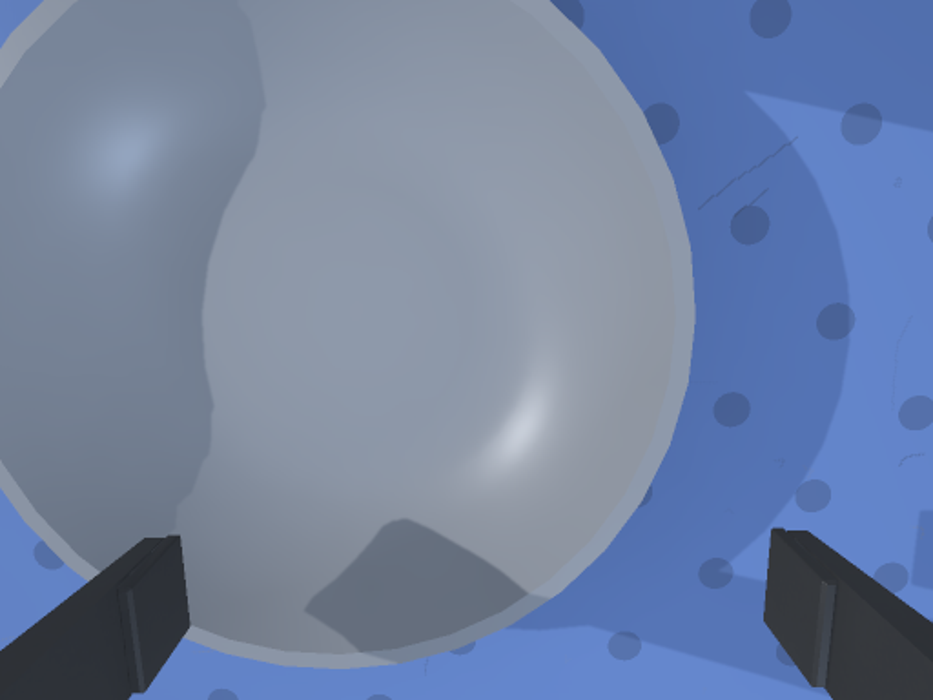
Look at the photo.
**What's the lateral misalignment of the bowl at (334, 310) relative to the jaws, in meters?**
0.027 meters to the left

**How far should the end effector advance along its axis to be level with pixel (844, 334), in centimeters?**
Roughly 2.8 centimeters

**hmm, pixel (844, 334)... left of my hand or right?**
Right

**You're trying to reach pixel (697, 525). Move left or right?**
Right

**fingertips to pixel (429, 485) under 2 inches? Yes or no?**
Yes

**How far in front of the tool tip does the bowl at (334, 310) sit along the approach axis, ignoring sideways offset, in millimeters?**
Roughly 27 millimeters

